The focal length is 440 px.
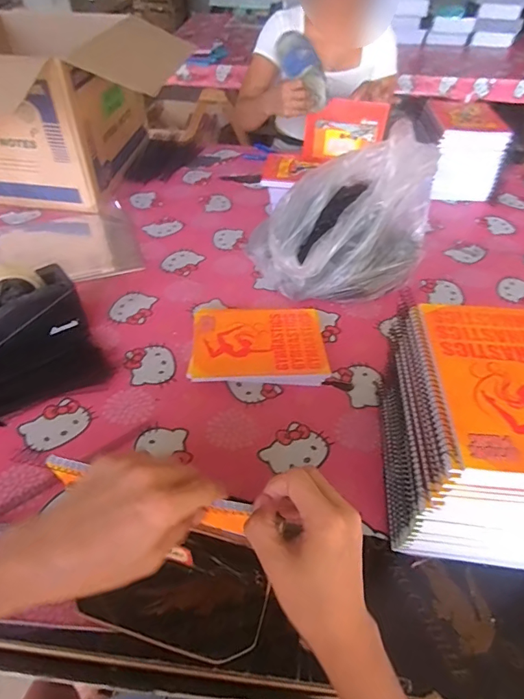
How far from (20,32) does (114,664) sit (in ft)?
4.762

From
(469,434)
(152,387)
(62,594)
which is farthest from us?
(152,387)

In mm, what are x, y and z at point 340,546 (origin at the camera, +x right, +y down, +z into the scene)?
(54, 137, 304)

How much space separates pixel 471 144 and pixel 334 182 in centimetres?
45.0

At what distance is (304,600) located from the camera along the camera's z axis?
0.987 feet

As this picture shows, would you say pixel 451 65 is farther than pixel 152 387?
Yes

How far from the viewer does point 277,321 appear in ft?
2.362

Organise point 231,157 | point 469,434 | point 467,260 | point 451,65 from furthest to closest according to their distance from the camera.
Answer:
point 451,65, point 231,157, point 467,260, point 469,434

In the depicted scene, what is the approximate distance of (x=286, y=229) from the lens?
762 millimetres

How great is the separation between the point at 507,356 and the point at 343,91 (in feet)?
3.343

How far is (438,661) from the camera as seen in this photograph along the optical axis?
1.372 feet

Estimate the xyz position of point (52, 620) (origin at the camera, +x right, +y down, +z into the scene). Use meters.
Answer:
(-0.211, 0.273, 0.442)

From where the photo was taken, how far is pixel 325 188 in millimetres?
761

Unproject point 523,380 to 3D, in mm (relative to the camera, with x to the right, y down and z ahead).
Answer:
(238, 29, 400)

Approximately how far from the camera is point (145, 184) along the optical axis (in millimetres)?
1127

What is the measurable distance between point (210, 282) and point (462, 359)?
524 millimetres

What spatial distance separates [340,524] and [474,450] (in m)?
0.126

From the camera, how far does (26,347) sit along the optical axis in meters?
0.669

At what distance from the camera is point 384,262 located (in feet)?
2.467

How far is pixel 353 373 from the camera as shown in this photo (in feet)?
2.214

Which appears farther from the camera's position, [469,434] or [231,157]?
[231,157]

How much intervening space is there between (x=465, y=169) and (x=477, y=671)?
39.36 inches

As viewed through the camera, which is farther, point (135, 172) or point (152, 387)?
point (135, 172)
